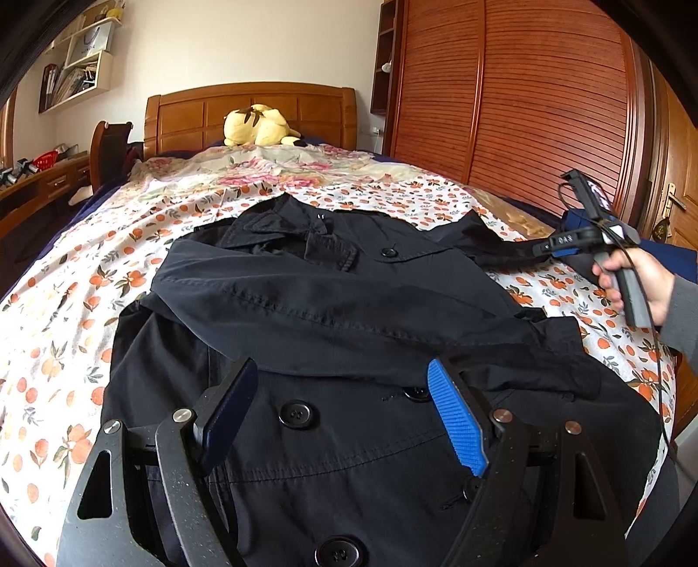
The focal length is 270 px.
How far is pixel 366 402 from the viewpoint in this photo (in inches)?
6.96

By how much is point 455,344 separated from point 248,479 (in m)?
0.194

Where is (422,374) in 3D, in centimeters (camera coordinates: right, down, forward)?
(6.3, 6.2, 19.5)

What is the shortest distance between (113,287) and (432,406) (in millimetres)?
385

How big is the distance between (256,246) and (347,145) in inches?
64.28

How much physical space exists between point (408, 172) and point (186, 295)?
0.838 meters

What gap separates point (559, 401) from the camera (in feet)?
0.505

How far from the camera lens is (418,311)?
251 mm

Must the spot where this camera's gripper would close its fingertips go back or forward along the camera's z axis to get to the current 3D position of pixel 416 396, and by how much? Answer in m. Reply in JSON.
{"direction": "forward", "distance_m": 0.050}

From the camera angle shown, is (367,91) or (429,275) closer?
(429,275)

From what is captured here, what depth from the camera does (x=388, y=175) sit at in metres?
0.869

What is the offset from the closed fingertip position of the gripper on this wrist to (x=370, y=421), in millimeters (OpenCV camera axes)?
(20, 49, 33)

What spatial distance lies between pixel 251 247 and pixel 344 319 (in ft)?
0.664

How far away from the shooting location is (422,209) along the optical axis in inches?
24.15

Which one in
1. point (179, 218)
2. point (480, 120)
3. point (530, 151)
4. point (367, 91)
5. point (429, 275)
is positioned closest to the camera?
point (429, 275)

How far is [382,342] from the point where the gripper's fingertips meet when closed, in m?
0.098

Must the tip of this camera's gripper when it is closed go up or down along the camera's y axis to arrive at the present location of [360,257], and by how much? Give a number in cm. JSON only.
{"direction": "up", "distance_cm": 8.6}

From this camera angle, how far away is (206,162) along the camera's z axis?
1.060 m

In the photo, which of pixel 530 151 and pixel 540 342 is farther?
pixel 530 151

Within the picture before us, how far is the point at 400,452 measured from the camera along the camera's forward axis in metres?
0.142

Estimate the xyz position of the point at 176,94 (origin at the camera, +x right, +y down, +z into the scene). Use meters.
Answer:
(-0.971, -1.174, 1.027)

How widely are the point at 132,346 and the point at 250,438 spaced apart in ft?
0.448

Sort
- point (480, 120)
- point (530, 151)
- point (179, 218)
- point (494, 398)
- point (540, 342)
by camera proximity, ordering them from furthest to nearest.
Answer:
point (480, 120) → point (530, 151) → point (179, 218) → point (540, 342) → point (494, 398)

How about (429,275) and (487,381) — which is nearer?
(487,381)

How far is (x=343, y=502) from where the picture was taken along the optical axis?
11.3cm

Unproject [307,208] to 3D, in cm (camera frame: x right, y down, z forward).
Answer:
(-6.4, -16.2, 49.0)

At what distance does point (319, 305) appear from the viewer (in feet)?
0.795
